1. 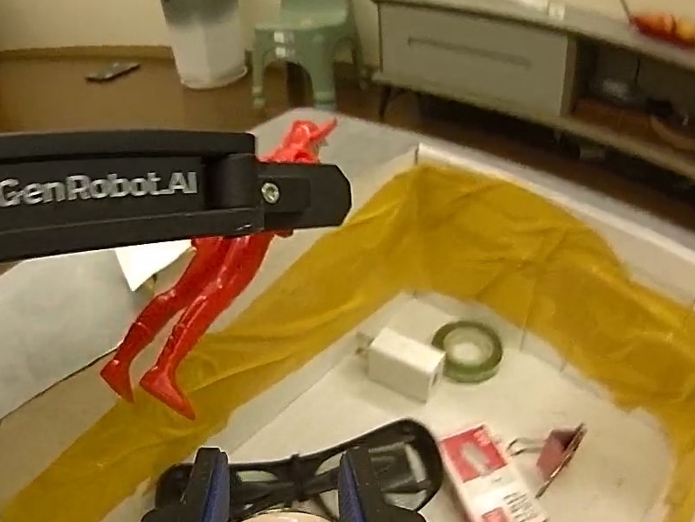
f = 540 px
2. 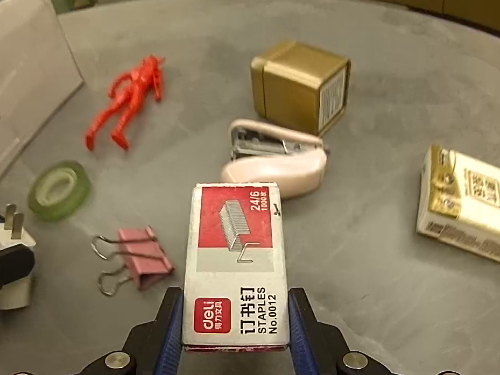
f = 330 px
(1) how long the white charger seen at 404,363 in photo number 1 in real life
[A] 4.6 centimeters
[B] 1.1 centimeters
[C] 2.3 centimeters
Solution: [A] 4.6 centimeters
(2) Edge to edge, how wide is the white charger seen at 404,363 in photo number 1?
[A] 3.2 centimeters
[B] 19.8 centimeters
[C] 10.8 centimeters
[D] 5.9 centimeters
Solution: [A] 3.2 centimeters
